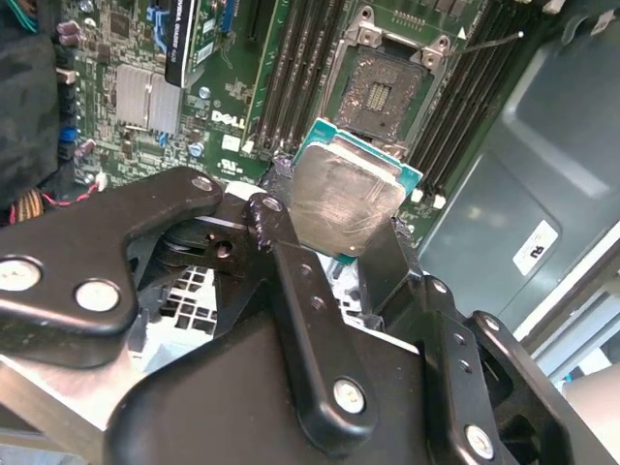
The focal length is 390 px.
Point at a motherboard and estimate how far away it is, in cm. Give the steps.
Location: (216, 87)
Edge pixels: (77, 121), (488, 121)
Size in pixels = 488 - 77 = 411 px
True size ≈ 31.3 cm
Depth = focal length · true size / size in pixels = 390 · 31.3 / 411 = 29.7 cm
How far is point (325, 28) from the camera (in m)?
0.253
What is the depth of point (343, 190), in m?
0.147
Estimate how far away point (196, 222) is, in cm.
9.9
